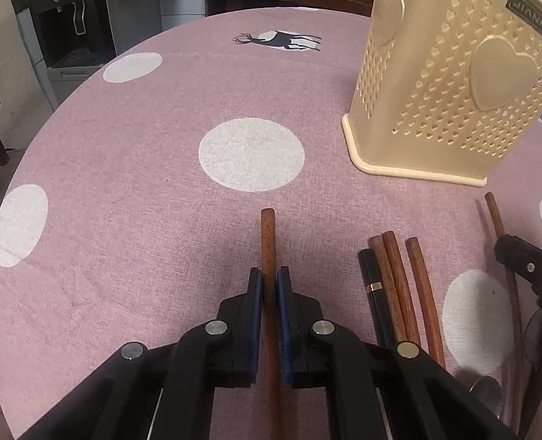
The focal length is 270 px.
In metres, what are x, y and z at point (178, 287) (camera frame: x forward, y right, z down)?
(0.129, -0.046, 0.034)

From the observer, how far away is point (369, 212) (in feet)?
0.524

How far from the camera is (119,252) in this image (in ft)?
0.442

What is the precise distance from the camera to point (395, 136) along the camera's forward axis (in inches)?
5.89

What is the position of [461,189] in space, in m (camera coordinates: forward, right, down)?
(0.177, 0.151, -0.022)

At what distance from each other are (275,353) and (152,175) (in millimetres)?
129

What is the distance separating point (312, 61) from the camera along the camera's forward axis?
25.7 centimetres

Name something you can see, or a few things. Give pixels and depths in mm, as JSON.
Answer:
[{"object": "reddish-brown wooden handle", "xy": [269, 246], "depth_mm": 141}]

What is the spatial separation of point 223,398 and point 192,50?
32.3 centimetres

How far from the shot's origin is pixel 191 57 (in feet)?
0.817

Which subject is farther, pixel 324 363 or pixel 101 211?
pixel 101 211

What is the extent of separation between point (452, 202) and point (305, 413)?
17.0 cm

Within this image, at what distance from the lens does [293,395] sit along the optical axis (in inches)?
4.17

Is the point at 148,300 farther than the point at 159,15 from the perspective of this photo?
No

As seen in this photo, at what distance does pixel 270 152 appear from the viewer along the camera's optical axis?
179 millimetres

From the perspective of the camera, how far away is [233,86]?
22.0 cm

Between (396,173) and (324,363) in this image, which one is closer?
(324,363)

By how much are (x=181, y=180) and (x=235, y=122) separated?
64 millimetres
